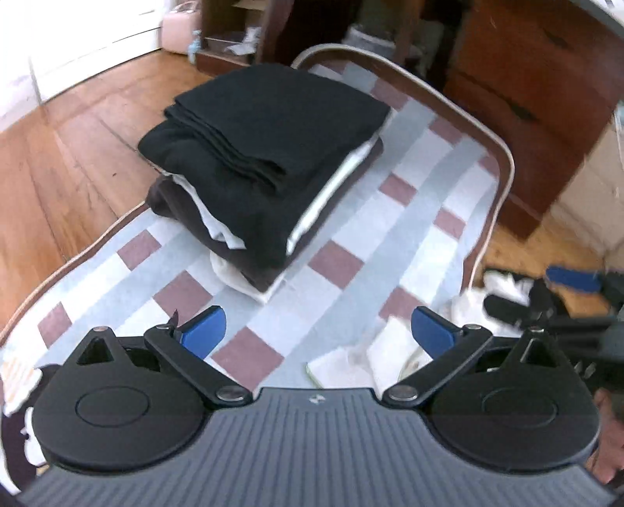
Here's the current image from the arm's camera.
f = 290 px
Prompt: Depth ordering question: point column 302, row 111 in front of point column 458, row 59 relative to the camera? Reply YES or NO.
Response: YES

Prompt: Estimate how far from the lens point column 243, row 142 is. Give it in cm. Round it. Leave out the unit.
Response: 31

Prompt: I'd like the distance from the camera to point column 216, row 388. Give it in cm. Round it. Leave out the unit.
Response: 6

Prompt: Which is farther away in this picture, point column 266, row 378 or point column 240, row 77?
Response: point column 240, row 77

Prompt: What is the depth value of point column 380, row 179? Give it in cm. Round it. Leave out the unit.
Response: 60

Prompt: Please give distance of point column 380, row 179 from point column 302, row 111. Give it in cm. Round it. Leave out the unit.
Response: 28

